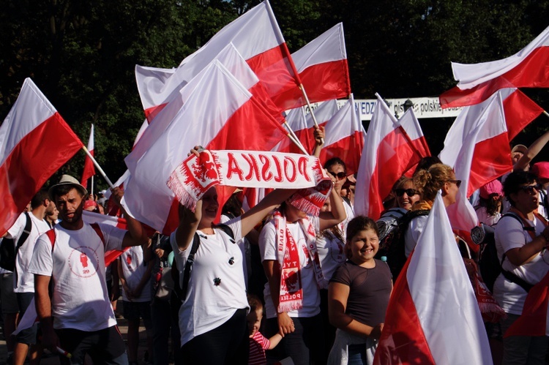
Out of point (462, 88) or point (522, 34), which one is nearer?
point (462, 88)

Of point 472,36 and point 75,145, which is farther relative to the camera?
point 472,36

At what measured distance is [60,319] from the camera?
17.3 ft

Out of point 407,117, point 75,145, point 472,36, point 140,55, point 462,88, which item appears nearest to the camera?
point 75,145

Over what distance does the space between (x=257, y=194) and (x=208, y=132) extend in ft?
6.11

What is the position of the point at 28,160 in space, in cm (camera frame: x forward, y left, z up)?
(599, 188, 17)

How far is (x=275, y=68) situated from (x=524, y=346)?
10.5ft

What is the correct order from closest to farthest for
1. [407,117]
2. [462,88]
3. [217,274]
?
1. [217,274]
2. [462,88]
3. [407,117]

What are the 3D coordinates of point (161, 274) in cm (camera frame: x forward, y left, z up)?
(715, 103, -84)

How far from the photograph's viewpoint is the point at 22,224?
794 cm

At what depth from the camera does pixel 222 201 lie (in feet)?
17.1

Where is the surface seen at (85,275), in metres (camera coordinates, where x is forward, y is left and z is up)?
(5.27, 1.27, -0.63)

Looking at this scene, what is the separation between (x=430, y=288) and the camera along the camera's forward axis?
376 cm

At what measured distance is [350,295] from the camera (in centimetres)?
490

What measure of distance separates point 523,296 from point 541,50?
2.92 metres

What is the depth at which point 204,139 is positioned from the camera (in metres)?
5.16

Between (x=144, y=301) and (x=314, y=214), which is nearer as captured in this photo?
(x=314, y=214)

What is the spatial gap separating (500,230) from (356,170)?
3.23m

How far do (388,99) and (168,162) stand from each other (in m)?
9.91

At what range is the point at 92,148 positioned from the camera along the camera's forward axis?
1102 cm

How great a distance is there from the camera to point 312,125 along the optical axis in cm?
1081

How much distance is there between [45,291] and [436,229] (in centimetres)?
270

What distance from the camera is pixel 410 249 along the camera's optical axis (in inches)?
209
